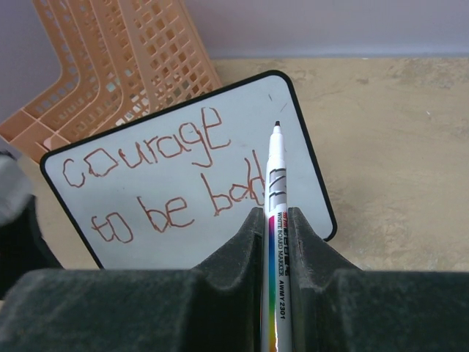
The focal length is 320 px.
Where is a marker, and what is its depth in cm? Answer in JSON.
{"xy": [277, 289], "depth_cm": 11.0}
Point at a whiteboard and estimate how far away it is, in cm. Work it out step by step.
Location: (156, 182)
Edges: (77, 229), (313, 150)
Size in the image = sqrt((313 - 77)**2 + (229 - 150)**2) = 249 px
Physical size ~ 29.4 cm
Distance = focal length * physical size / size in the image = 320 * 29.4 / 249 = 37.8 cm
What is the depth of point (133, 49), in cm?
45.1
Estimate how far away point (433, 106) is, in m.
0.509
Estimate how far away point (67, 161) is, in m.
0.351
